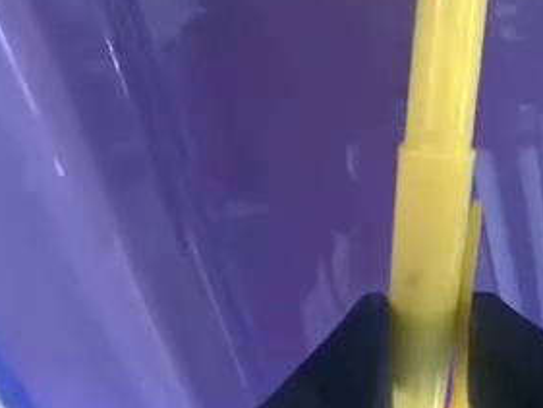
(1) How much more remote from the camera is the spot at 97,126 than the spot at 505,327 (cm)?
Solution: 3.3
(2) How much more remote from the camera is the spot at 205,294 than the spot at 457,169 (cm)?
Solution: 3.9
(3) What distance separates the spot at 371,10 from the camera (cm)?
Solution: 11.2
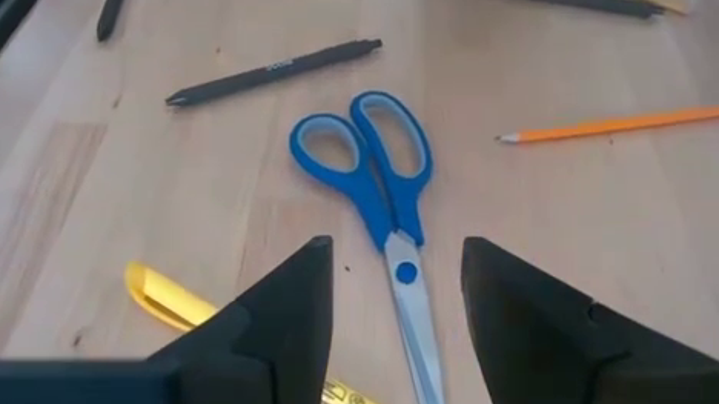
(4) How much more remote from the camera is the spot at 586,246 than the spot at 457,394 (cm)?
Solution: 4.5
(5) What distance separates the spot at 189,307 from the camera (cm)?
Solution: 21.9
